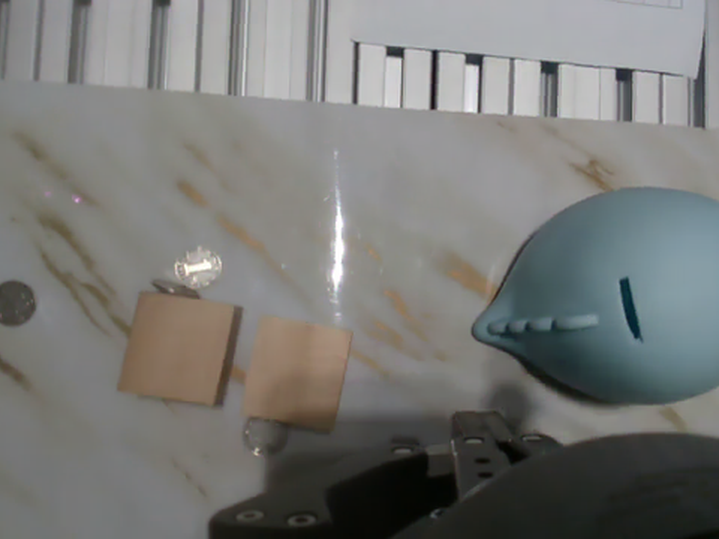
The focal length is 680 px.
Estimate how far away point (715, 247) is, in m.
0.29
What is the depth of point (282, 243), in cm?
38.4
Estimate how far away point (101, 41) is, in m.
0.39
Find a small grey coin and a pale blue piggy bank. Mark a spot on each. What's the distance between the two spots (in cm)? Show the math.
Small grey coin: pixel (12, 304), depth ~ 37.1 cm
Pale blue piggy bank: pixel (631, 312), depth ~ 29.0 cm
Offset in the image plane ~ 30.5 cm
Depth offset = 37.1 - 29.0 = 8.1 cm
Total distance = sqrt(offset in the image plane**2 + depth offset**2) = sqrt(30.5**2 + 8.1**2) = 31.6 cm
